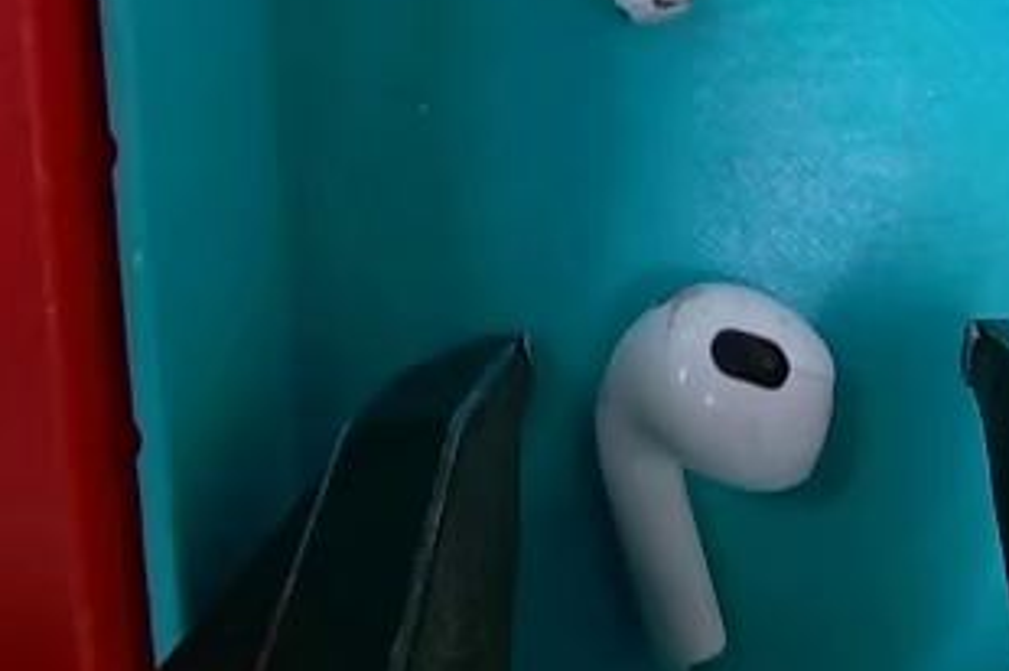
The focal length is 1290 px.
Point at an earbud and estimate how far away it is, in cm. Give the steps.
Pixel: (717, 385)
Opposite edges: (632, 573), (767, 298)
Size in pixels = sqrt((767 - 632)**2 + (573 - 298)**2) = 306 px
Real size ~ 2.4 cm
Depth = focal length * real size / size in pixels = 1290 * 2.4 / 306 = 10.1 cm
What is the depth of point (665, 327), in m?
0.10
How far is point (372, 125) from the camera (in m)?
0.10
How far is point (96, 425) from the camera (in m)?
0.07
